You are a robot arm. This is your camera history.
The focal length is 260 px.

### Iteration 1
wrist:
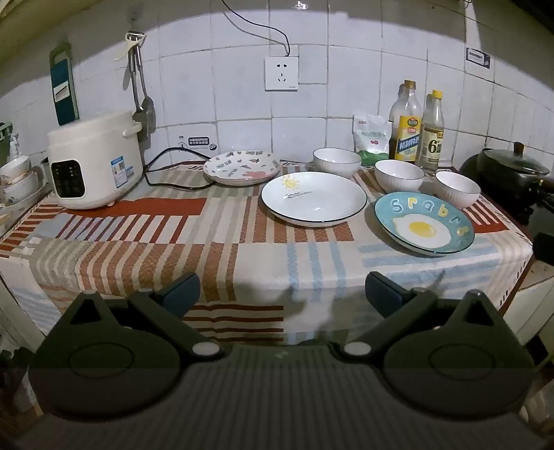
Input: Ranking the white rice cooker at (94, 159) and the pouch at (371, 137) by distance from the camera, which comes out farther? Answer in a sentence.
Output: The pouch is the more distant one.
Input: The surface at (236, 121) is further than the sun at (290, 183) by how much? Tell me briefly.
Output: Approximately 111 mm.

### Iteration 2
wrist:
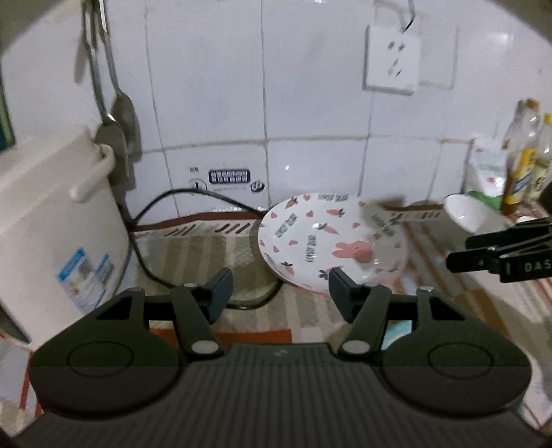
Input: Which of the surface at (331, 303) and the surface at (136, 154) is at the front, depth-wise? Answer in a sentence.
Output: The surface at (331, 303) sits closer.
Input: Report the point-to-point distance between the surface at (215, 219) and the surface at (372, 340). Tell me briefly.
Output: Estimated: 360 mm.
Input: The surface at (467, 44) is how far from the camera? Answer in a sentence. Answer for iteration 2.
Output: Its depth is about 263 mm.
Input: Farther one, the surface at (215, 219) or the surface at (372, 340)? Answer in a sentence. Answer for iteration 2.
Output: The surface at (215, 219) is further.
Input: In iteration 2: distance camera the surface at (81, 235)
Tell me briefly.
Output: Approximately 208 mm.
